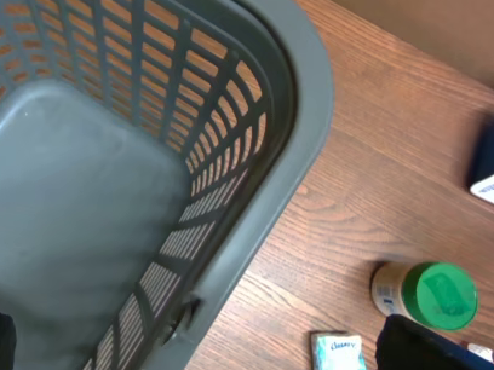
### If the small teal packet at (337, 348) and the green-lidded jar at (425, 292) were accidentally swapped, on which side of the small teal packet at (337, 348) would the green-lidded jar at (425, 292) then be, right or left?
Left.

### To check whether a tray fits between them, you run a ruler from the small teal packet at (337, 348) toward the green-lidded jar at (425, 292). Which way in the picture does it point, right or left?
Right.

